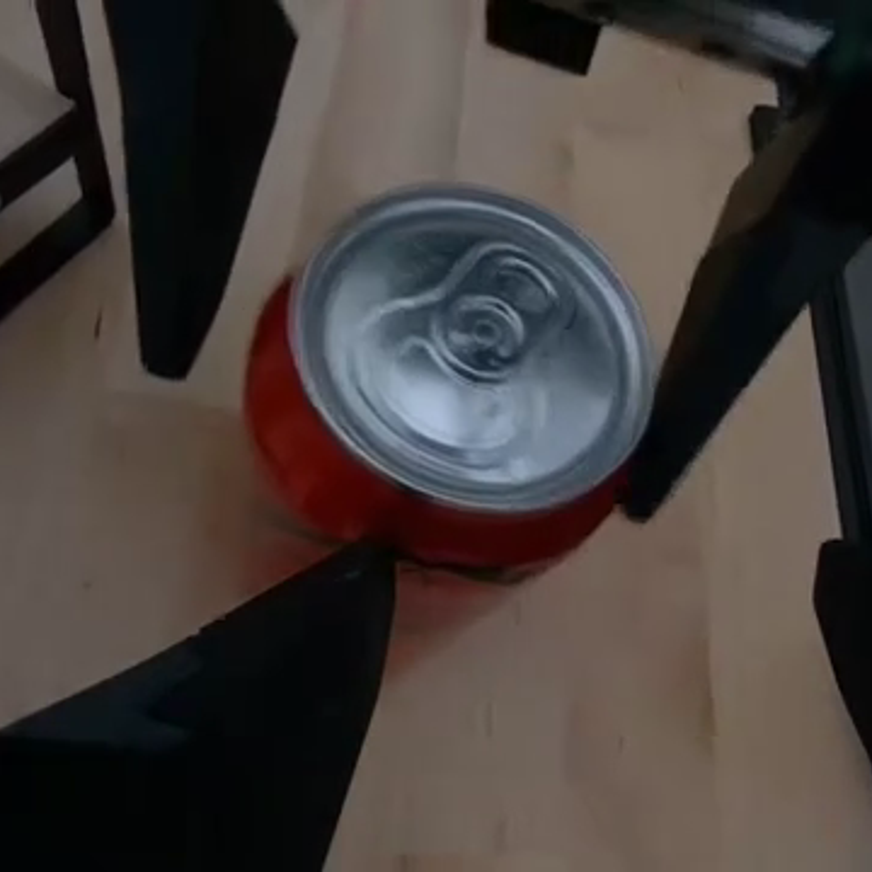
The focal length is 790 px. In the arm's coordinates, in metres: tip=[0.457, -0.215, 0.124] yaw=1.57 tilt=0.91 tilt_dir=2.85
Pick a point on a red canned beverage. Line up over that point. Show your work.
Red canned beverage: pixel (451, 374)
Spot straight below the gripper: (424, 723)
Error right in the image ~ -0.025 m (measured in the arm's xy plane; from this camera angle, the point appears right of the landing spot)
Error up in the image ~ 0.028 m
Image right, in the arm's axes = (cos(yaw), sin(yaw)) = (cos(1.57), sin(1.57)) = (0.001, 1.000)
Image up, in the arm's axes = (-sin(yaw), cos(yaw)) = (-1.000, 0.001)
Move = error right * image right + error up * image up = -0.025 * (0.001, 1.000) + 0.028 * (-1.000, 0.001) = (-0.028, -0.025) m
Goal = tip + move = (0.457, -0.215) + (-0.028, -0.025) = (0.429, -0.240) m
Length of the move = sqrt((-0.028)**2 + (-0.025)**2) = 0.038 m
Lined up to begin with (within 0.02 m)? 0.038 >= 0.02, so no
